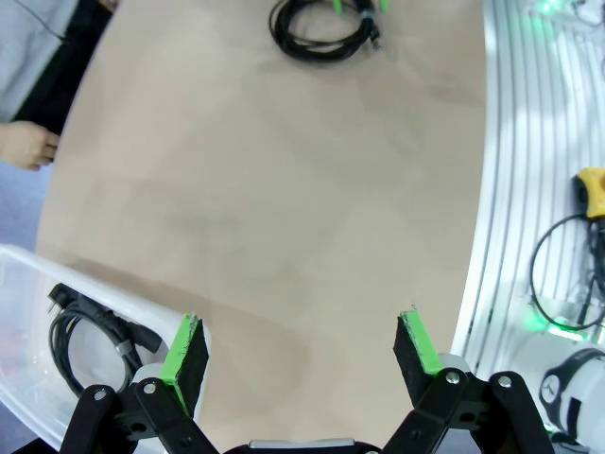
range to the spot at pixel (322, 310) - 361 mm.
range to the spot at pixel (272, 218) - 378 mm.
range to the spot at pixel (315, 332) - 359 mm.
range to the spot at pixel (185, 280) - 384 mm.
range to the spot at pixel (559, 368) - 335 mm.
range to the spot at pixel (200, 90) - 408 mm.
